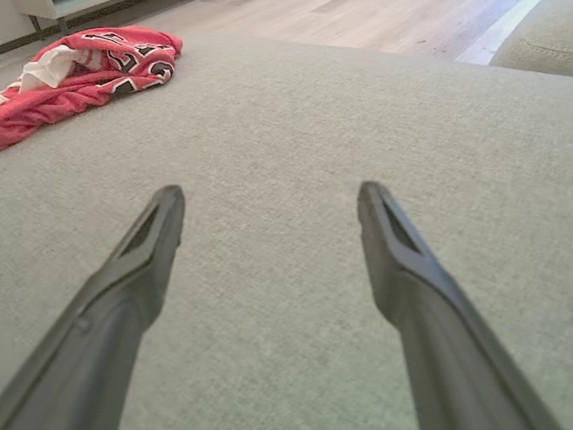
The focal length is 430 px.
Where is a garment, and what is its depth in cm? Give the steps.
Location: (71, 81)
Edges: (34, 58), (60, 121)
Size in the image = √((60 − 34)² + (121 − 58)²) = 68 px
Real size ≈ 6.1 cm
Depth = focal length × real size / size in the image = 430 × 6.1 / 68 = 38.6 cm
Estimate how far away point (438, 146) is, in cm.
25.6
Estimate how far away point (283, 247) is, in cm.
21.3
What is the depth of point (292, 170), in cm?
26.2
